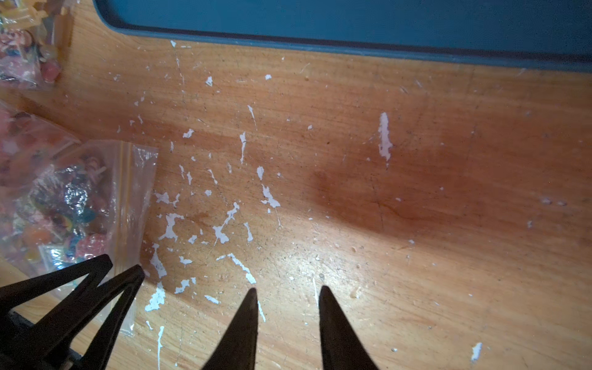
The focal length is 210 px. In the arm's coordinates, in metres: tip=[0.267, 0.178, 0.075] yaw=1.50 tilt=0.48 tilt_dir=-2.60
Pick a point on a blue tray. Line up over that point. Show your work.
Blue tray: at (494, 32)
Where the gripper would land: (314, 246)
Gap right in the picture: about 0.099 m
Gap up in the picture: about 0.125 m
Picture right, in the arm's axes = (cos(yaw), sin(yaw)) = (cos(1.50), sin(1.50)) = (0.071, 0.997)
Picture up, in the arm's axes = (-sin(yaw), cos(yaw)) = (-0.997, 0.071)
Move = gap right * picture right + gap up * picture up = 0.099 * (0.071, 0.997) + 0.125 * (-0.997, 0.071) = (-0.118, 0.108) m
Goal = tip + move = (0.267, 0.178) + (-0.118, 0.108) = (0.149, 0.286) m
Distance to move = sqrt((-0.118)^2 + 0.108^2) = 0.160 m
Lined up already (within 0.02 m)? 0.160 >= 0.02, so no
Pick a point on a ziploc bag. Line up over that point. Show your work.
Ziploc bag: at (72, 213)
Where the gripper would land: (314, 246)
Gap right in the picture: about -0.227 m
Gap up in the picture: about 0.012 m
Picture right, in the arm's axes = (cos(yaw), sin(yaw)) = (cos(1.50), sin(1.50)) = (0.071, 0.997)
Picture up, in the arm's axes = (-sin(yaw), cos(yaw)) = (-0.997, 0.071)
Move = gap right * picture right + gap up * picture up = -0.227 * (0.071, 0.997) + 0.012 * (-0.997, 0.071) = (-0.028, -0.225) m
Goal = tip + move = (0.267, 0.178) + (-0.028, -0.225) = (0.239, -0.047) m
Distance to move = sqrt((-0.028)^2 + (-0.225)^2) = 0.227 m
Lined up already (within 0.02 m)? 0.227 >= 0.02, so no
